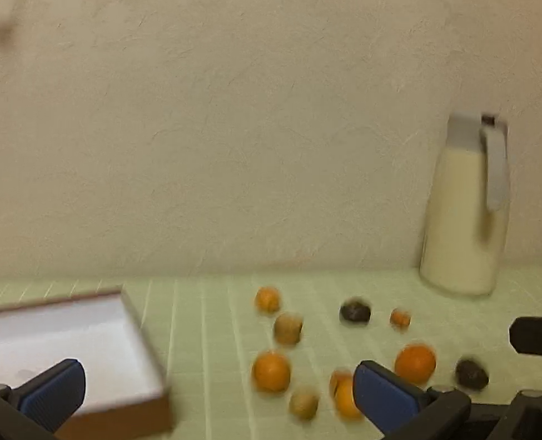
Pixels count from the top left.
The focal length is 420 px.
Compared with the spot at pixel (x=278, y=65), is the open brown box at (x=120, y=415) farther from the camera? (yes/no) no
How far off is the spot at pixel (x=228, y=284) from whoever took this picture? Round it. The camera is separated from the spot at pixel (x=228, y=284) by 59 cm.
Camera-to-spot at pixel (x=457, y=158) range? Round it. The depth of the spot at pixel (x=457, y=158) is 55 cm.
